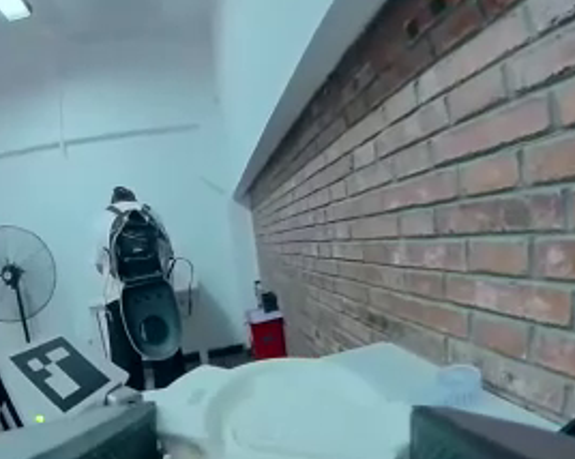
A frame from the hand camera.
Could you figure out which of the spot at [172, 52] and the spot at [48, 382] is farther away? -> My answer is the spot at [172, 52].
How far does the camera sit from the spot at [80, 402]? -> 16 centimeters from the camera.
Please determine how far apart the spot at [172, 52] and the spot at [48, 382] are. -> 310 centimeters
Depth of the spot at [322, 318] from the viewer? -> 120 centimeters, roughly.
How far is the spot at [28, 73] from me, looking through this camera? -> 227 centimeters, roughly.
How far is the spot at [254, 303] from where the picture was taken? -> Roughly 267 centimeters from the viewpoint.
